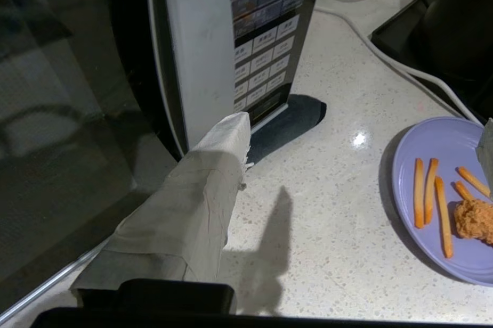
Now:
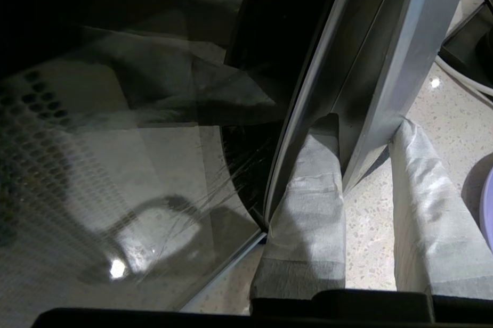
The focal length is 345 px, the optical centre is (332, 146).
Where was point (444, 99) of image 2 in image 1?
[374, 79]
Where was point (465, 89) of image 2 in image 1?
[394, 71]
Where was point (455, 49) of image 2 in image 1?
[389, 37]
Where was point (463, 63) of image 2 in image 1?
[395, 49]
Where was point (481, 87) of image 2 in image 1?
[408, 69]
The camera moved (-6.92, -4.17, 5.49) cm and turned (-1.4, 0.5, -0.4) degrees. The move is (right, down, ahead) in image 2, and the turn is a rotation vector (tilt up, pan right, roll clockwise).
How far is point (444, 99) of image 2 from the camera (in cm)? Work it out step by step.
Match in image 1: (374, 79)
Lens distortion: small
Without the rotation = (374, 79) rotated by (1.4, -0.5, 0.4) degrees = (372, 71)
Parallax in x = 372 - 444 = -72 px
Pixels from centre = 372 - 332 = 40 px
Depth = (focal length * move right - pixels from centre * move ahead) / parallax = (345 * (-6.92) - 40 * 5.49) / (-72) = (-2387.4 - 219.6) / (-72) = -2607 / (-72) = 36.2 cm
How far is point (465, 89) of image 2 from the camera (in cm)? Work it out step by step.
Match in image 1: (394, 71)
Lens distortion: small
Without the rotation = (394, 71) rotated by (1.4, -0.5, 0.4) degrees = (392, 63)
Parallax in x = 392 - 465 = -73 px
Pixels from centre = 392 - 332 = 60 px
Depth = (focal length * move right - pixels from centre * move ahead) / parallax = (345 * (-6.92) - 60 * 5.49) / (-73) = (-2387.4 - 329.4) / (-73) = -2716.8 / (-73) = 37.2 cm
